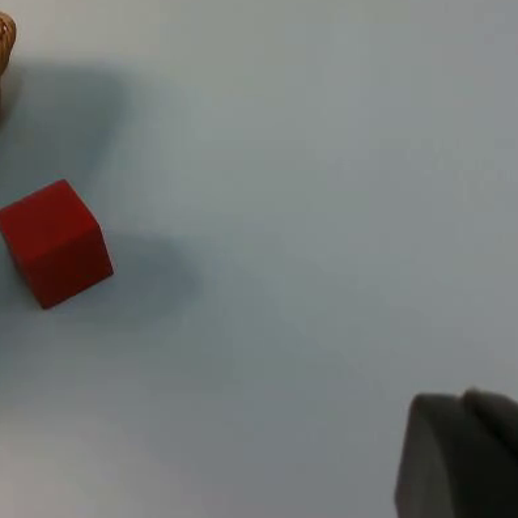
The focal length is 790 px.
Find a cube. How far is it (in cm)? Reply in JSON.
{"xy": [52, 237], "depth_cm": 46.2}
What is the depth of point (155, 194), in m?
0.544
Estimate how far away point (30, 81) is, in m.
0.646
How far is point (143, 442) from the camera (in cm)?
42.7
